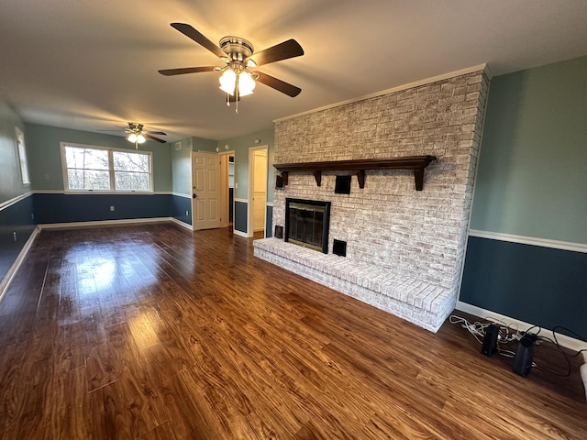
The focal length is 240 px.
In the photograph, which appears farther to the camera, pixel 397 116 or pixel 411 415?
pixel 397 116

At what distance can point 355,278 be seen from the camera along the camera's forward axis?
285 centimetres

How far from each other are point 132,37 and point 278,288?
9.53 feet

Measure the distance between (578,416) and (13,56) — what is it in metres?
5.41

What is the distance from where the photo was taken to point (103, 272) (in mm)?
3383

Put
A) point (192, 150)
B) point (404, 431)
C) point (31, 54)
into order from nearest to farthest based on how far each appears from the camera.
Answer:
point (404, 431) → point (31, 54) → point (192, 150)

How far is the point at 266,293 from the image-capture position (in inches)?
116

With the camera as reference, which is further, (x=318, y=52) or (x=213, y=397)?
(x=318, y=52)

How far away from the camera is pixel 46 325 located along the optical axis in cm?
215

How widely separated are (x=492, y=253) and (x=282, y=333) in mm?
2351

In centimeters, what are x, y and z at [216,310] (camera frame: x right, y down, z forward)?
(-82, 96, 253)

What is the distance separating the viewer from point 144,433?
1.28 m

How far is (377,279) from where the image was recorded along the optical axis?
9.01ft

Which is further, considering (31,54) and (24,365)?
(31,54)

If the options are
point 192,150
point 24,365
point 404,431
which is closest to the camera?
point 404,431

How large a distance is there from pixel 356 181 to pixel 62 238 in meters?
6.16

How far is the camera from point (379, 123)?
2.99 metres

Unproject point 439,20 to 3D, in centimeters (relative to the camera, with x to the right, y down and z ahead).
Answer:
(102, -139, 165)

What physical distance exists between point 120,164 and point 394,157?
7181 mm

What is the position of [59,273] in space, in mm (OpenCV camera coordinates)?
(-3267, 748, 3303)

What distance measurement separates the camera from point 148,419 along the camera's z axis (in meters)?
1.36

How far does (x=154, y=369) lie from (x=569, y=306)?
355 centimetres

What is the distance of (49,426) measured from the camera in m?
1.28
